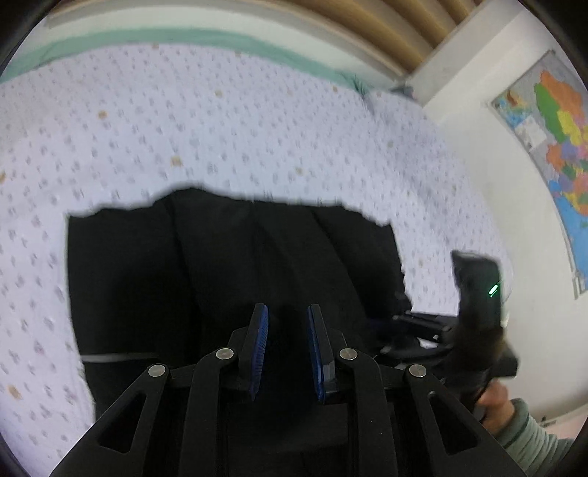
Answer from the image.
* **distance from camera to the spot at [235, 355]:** 0.072 m
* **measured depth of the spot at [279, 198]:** 0.347 m
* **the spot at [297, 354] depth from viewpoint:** 0.172 m
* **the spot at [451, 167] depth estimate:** 0.581 m
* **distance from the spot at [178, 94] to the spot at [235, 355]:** 0.480 m
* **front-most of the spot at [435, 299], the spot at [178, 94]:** The spot at [178, 94]
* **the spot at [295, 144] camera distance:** 0.423 m
